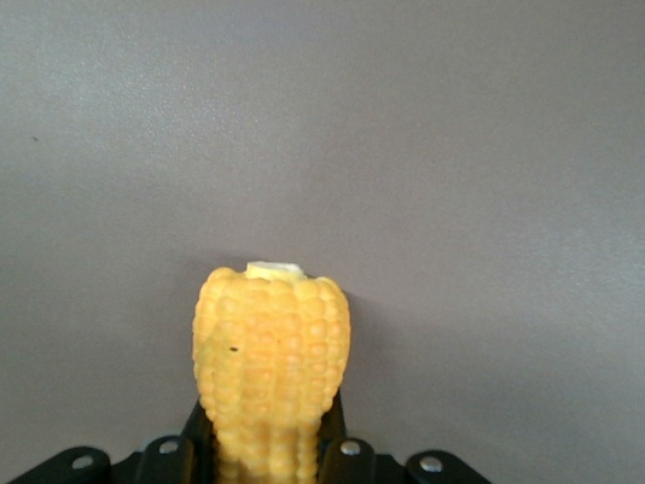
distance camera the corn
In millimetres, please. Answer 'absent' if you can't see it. 124 millimetres
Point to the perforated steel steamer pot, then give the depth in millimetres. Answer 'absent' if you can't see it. absent
